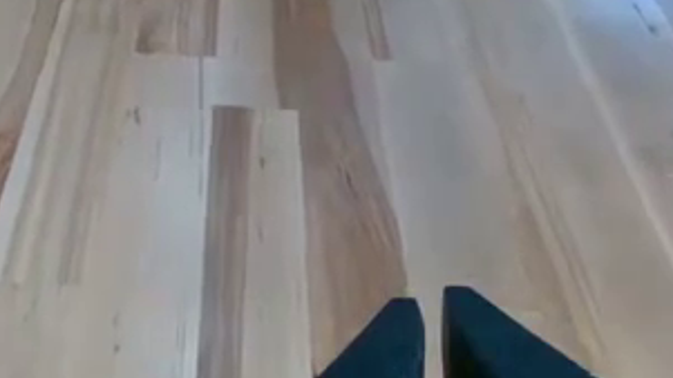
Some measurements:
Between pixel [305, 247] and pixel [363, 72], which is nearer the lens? pixel [305, 247]
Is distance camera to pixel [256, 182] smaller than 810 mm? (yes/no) Yes
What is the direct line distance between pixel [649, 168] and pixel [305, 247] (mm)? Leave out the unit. 202
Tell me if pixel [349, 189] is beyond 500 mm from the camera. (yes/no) No
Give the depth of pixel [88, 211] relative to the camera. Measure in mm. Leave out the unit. 323
